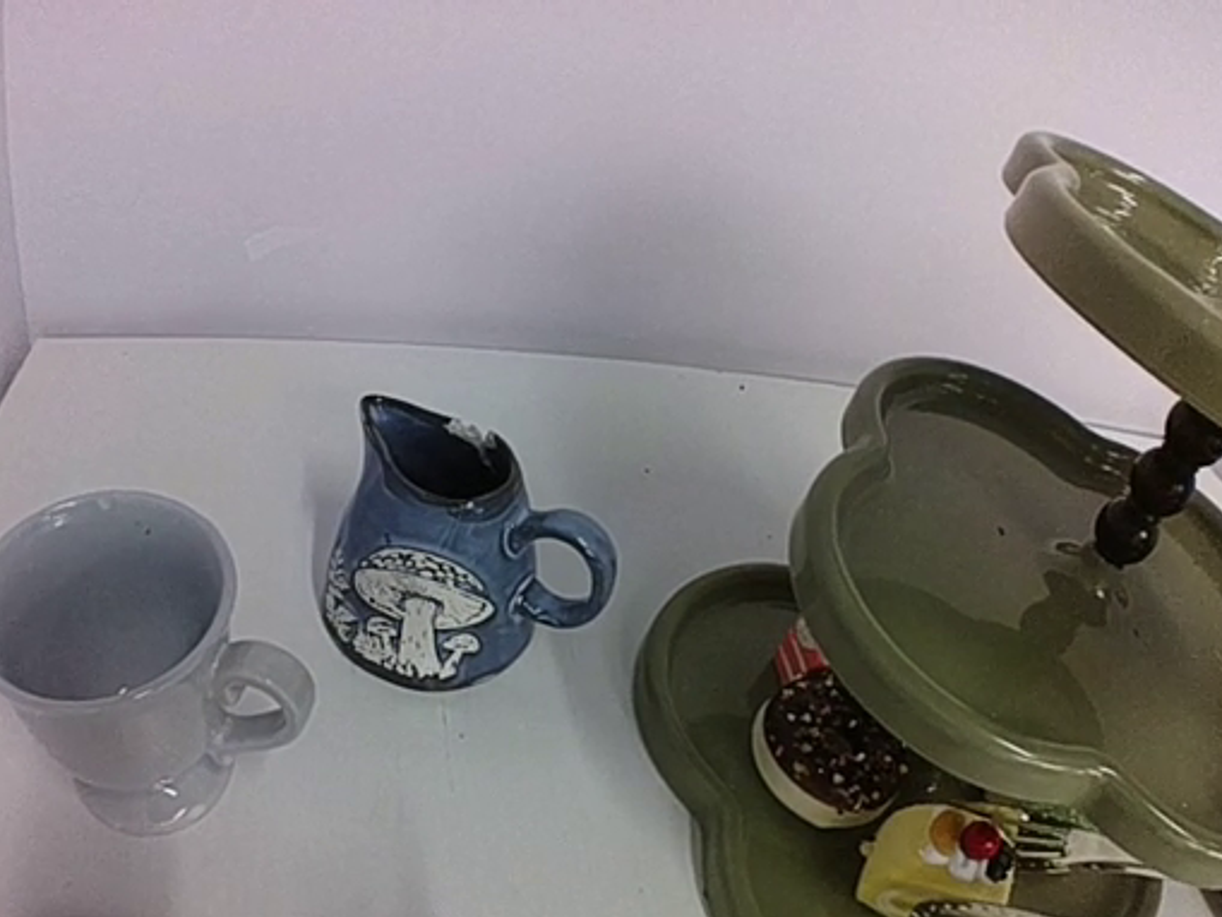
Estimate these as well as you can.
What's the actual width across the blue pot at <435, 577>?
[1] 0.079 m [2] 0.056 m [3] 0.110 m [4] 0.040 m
3
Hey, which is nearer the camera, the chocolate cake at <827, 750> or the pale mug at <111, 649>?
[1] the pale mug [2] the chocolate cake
1
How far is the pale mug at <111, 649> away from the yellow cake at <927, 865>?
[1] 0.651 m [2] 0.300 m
2
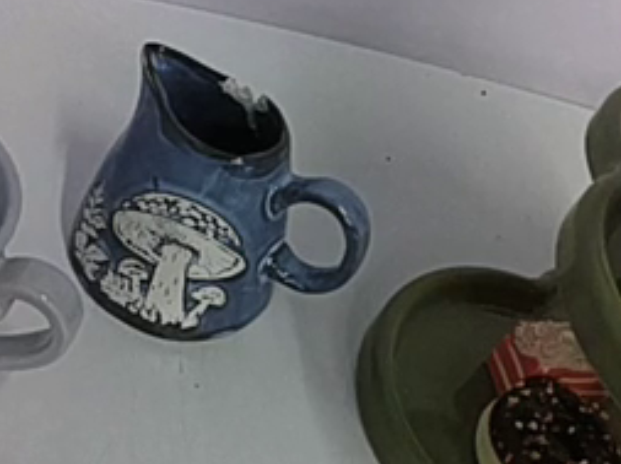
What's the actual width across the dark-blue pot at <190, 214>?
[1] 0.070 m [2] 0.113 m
2
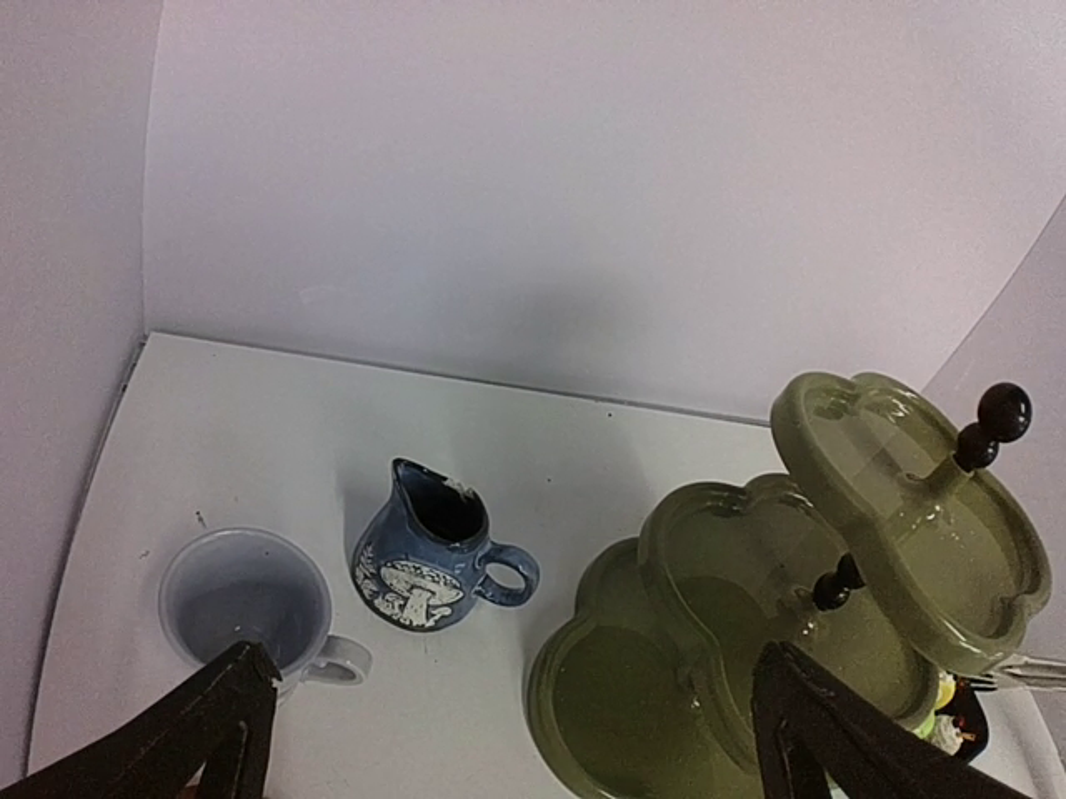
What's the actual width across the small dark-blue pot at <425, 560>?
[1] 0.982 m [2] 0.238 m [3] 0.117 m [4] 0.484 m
3
